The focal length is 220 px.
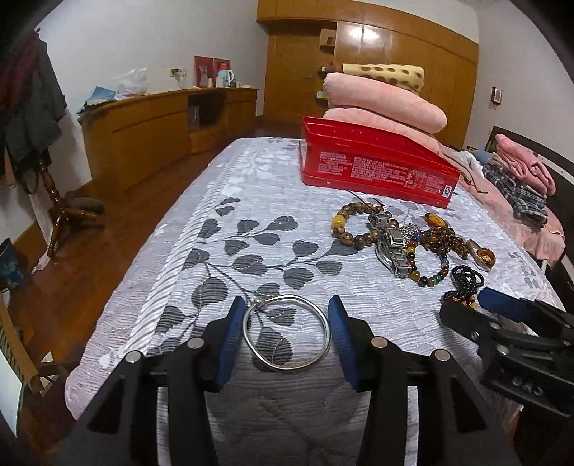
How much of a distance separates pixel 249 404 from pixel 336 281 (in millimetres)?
100

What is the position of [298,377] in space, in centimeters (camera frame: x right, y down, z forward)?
(0.6, 6.7, 9.6)

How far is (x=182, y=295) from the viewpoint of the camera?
5.05 inches

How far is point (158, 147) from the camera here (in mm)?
1314

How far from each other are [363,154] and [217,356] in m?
0.261

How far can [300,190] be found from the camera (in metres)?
0.262

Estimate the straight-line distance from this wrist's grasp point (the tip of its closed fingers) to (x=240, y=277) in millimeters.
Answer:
37

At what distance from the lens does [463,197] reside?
34.7cm

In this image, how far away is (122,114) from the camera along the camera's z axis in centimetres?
89.7

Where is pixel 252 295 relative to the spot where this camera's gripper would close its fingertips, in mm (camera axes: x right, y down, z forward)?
(-21, -2, 5)

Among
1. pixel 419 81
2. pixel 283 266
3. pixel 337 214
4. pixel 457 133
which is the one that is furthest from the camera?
pixel 457 133

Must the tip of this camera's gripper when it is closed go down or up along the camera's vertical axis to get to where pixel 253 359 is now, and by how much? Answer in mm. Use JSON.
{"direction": "down", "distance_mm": 25}

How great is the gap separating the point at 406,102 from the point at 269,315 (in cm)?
112.5

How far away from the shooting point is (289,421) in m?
0.077

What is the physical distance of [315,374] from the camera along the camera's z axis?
9.8cm

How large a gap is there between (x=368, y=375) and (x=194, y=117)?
2125mm

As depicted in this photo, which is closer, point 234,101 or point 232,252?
point 232,252

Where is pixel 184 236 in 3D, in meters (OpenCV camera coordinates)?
(-0.088, -0.006, 0.174)

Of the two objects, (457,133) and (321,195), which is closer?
(321,195)

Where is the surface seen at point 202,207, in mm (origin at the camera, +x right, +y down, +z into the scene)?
(-87, -38, 213)

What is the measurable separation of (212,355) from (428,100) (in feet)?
12.345

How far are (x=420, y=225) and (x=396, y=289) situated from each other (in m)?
0.127

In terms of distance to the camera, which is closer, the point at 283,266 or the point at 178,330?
the point at 178,330

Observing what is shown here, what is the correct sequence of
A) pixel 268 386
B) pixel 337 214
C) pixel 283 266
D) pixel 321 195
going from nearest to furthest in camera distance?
pixel 268 386, pixel 283 266, pixel 337 214, pixel 321 195

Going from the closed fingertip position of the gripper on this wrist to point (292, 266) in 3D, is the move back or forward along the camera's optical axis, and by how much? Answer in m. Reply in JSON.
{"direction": "forward", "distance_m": 0.030}

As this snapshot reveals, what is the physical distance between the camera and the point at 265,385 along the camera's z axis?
0.092 metres

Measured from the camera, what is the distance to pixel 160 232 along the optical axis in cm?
17.8
